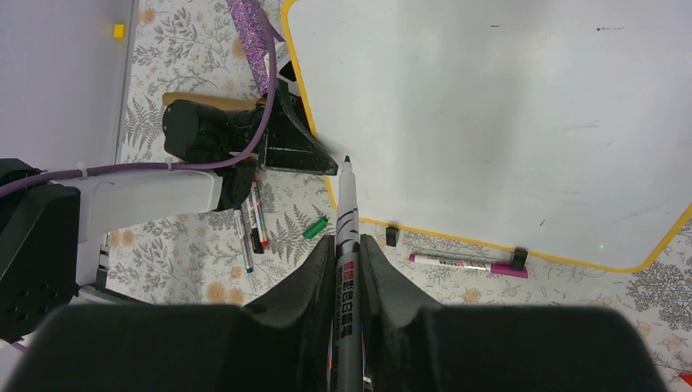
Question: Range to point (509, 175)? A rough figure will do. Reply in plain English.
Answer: Roughly 13 inches from the viewpoint.

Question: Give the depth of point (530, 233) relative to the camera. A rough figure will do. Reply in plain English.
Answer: Somewhere near 15 inches.

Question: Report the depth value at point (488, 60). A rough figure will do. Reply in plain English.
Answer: 10 inches from the camera.

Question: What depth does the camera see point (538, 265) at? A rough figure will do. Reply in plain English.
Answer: Roughly 16 inches from the viewpoint.

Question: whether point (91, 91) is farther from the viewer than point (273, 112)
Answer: Yes.

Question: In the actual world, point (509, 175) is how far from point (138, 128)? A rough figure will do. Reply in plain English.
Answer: Just about 25 inches.

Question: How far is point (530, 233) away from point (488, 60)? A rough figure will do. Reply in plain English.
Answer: Best guess: 8 inches.

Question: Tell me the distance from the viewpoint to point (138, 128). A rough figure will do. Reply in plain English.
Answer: Point (138, 128) sits about 25 inches away.

